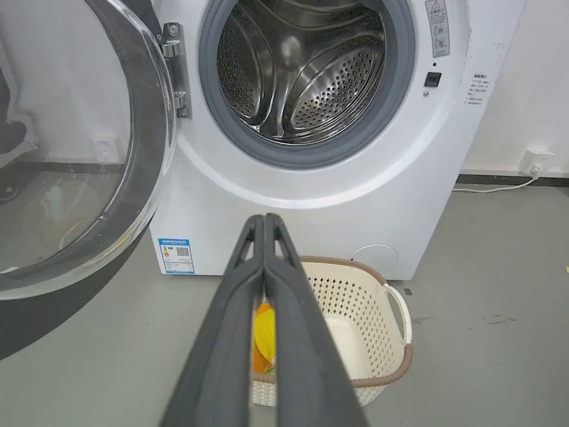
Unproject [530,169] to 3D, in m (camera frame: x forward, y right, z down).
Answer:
(1.127, 0.951, -0.169)

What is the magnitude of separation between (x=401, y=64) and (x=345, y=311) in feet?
1.586

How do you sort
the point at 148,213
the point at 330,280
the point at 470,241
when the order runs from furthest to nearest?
1. the point at 470,241
2. the point at 330,280
3. the point at 148,213

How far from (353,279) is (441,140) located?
0.305m

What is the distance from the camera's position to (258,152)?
1.755 ft

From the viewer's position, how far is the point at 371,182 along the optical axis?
56.5 centimetres

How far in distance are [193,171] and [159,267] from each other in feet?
0.932

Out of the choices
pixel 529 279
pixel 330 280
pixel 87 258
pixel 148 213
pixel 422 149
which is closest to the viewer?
pixel 87 258

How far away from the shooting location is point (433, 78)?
1.524 feet

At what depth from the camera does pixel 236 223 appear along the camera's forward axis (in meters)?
0.597

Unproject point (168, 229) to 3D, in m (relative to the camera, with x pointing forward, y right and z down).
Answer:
(0.605, -0.249, 0.034)

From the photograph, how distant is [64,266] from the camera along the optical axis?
0.855 feet

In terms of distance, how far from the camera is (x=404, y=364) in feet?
1.340

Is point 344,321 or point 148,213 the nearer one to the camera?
point 148,213

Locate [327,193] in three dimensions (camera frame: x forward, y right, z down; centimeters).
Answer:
(58.1, 8.3, -3.9)

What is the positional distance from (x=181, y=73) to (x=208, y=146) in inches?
5.08

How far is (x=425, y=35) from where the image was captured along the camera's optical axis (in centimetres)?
42.9

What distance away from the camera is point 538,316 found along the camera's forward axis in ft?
2.257

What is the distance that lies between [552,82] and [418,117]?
0.882 meters

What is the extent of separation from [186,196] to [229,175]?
9.4 cm

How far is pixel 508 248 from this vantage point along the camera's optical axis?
0.886 metres

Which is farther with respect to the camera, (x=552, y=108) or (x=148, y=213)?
(x=552, y=108)
